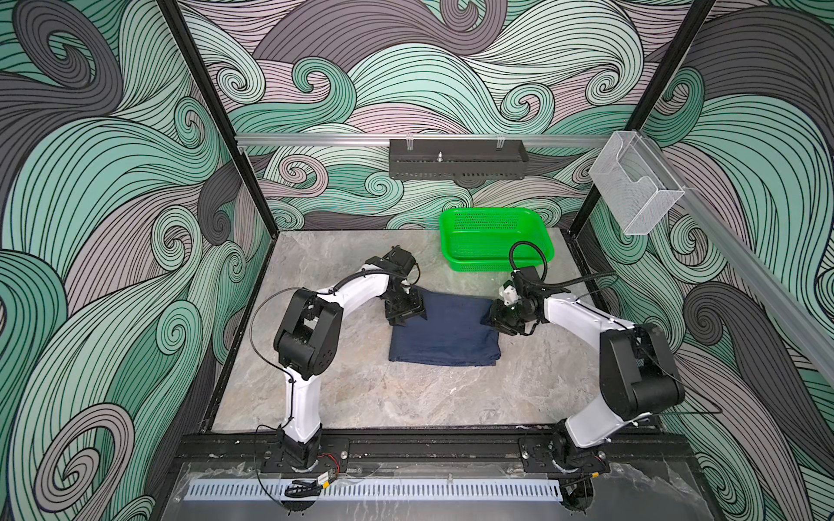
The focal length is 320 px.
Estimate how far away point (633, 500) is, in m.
0.698
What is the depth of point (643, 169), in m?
0.778
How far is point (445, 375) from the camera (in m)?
0.881
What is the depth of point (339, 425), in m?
0.800
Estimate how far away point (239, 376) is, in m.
0.878
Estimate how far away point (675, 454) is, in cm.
76.6
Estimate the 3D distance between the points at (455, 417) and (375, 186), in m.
0.789
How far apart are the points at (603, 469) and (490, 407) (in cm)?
27.3
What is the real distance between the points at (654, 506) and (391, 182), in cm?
110.9
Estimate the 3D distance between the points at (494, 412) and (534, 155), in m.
0.799
